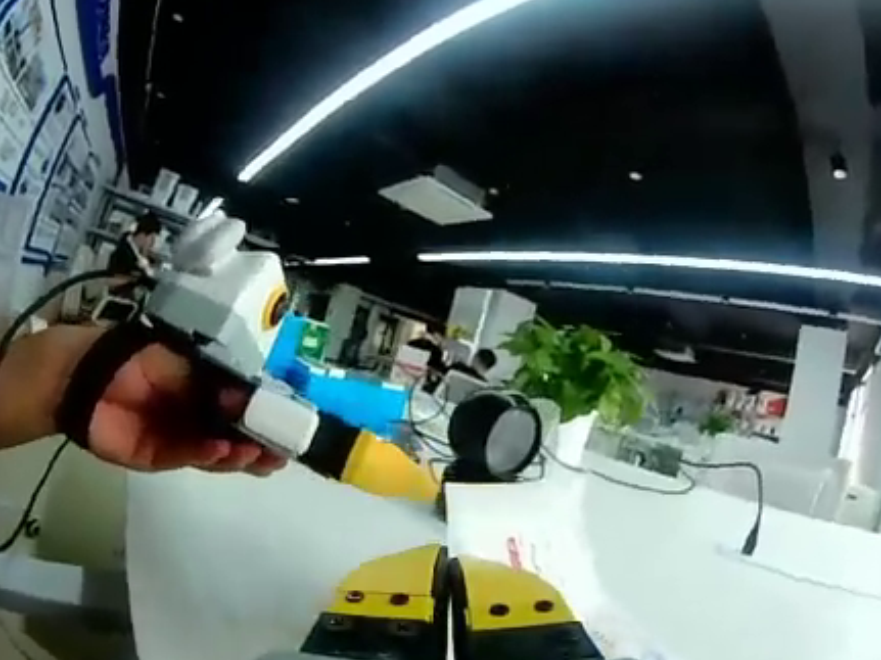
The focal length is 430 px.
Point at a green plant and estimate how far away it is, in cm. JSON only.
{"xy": [575, 368], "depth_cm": 90.5}
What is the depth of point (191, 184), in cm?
489.2
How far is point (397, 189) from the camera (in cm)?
426.0
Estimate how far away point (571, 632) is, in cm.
6.6
